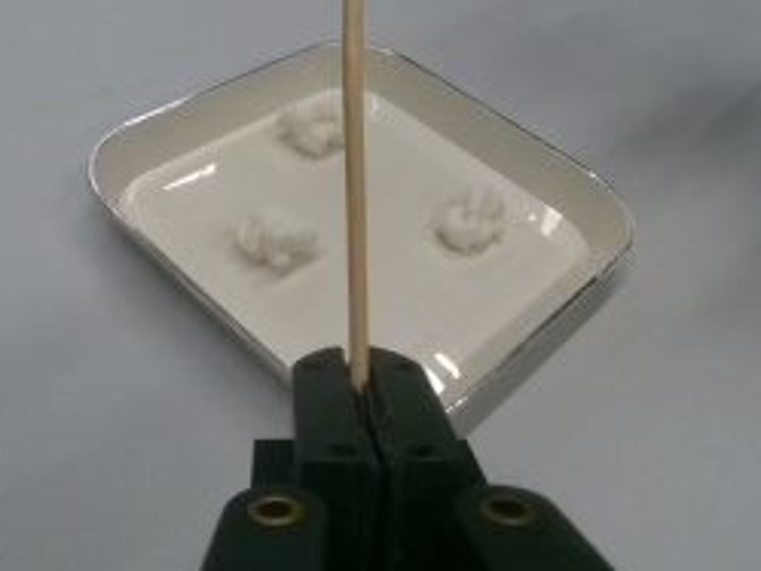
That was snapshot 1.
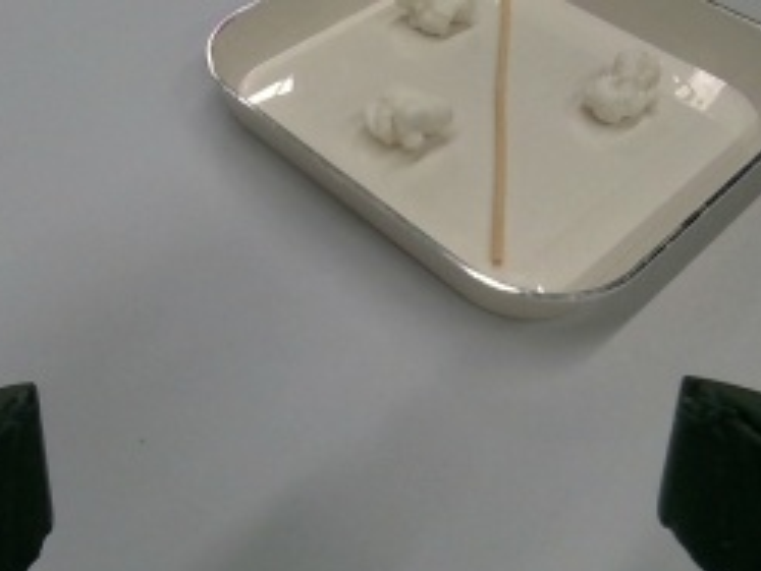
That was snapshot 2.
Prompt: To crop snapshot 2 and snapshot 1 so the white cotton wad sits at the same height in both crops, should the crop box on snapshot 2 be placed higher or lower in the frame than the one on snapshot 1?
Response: higher

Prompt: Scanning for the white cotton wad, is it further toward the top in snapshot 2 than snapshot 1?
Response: yes

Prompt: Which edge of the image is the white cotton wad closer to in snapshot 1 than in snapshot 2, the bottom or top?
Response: bottom

